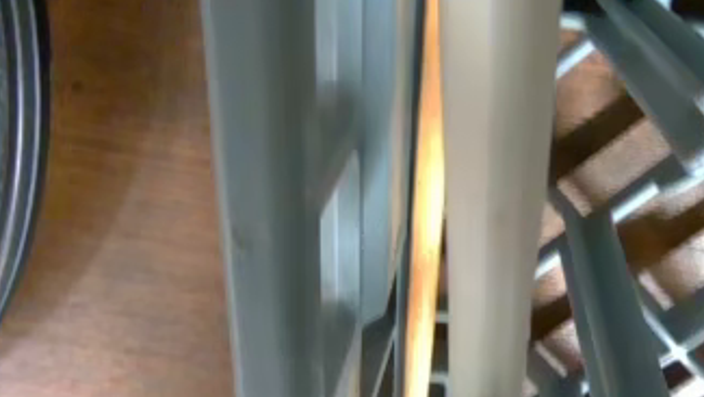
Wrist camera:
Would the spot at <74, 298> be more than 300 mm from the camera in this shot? no
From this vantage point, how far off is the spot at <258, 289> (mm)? The depth is 87 mm.
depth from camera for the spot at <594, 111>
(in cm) 16.8 cm.
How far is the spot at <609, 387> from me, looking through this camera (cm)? 11.2 cm, roughly.
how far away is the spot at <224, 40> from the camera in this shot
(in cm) About 7.4 cm from the camera.
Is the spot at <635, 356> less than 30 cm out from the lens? yes
